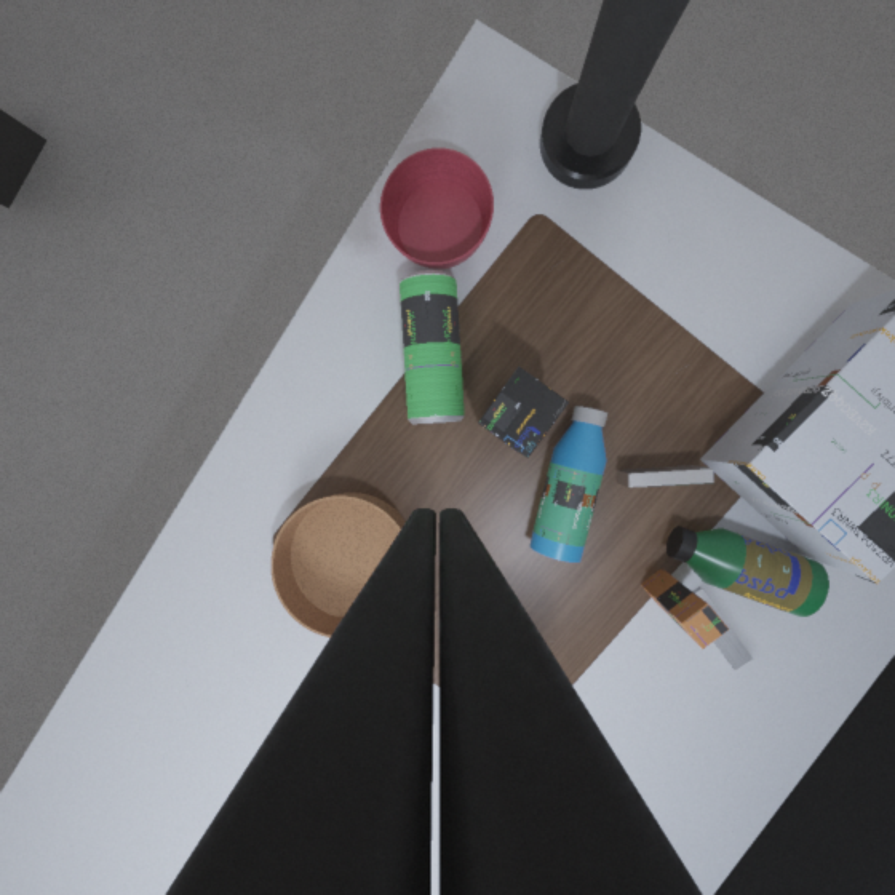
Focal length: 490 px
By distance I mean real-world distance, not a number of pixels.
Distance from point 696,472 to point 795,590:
0.13 m
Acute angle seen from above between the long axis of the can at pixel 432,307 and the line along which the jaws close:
86°
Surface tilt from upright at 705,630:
90°
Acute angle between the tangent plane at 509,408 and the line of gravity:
90°
